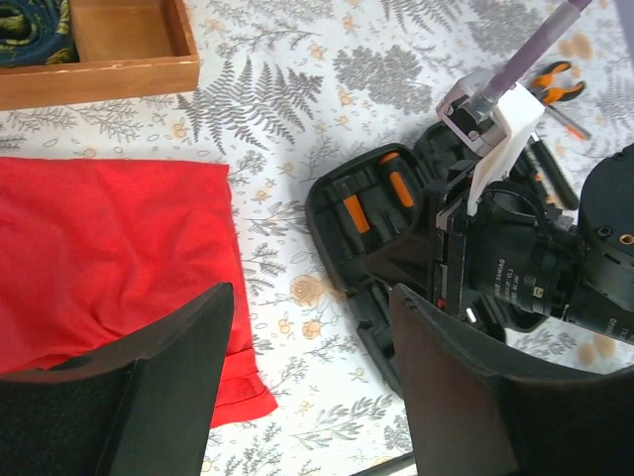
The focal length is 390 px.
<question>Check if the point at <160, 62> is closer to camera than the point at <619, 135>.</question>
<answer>yes</answer>
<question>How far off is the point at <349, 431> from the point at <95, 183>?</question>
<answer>around 0.312 metres</answer>
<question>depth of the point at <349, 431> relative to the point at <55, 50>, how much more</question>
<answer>around 0.087 metres</answer>
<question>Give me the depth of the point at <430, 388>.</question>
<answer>around 0.098 metres</answer>
